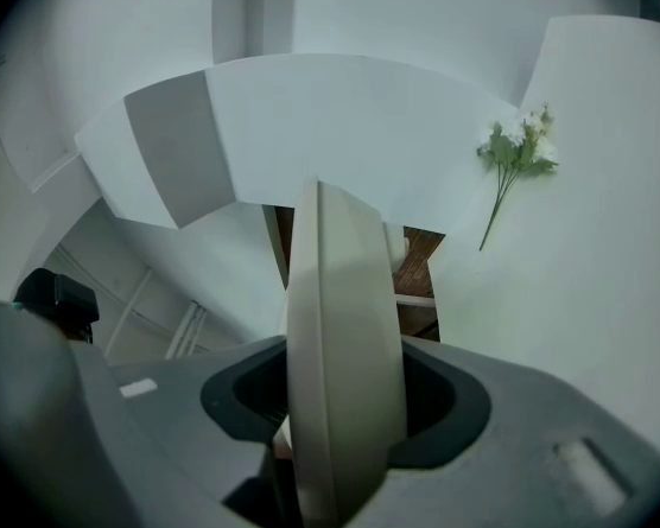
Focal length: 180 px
1. If I'm looking through this camera, how far away is the spot at pixel column 202, row 332? Reply in plain English.
The spot at pixel column 202, row 332 appears at a camera distance of 2.117 meters.
2. Depth estimate for the spot at pixel column 347, row 290, please. Reply in plain English.
The range from the camera to the spot at pixel column 347, row 290 is 0.094 meters.
3. Tell me the distance from the viewpoint to the spot at pixel column 239, row 275. Reply in plain English.
The image puts the spot at pixel column 239, row 275 at a depth of 1.105 meters.
4. Roughly how far is the spot at pixel column 347, row 290 from the spot at pixel column 338, row 304 in the actual scene? Reply in plain English.
Straight-line distance, the spot at pixel column 347, row 290 to the spot at pixel column 338, row 304: 0.009 meters.
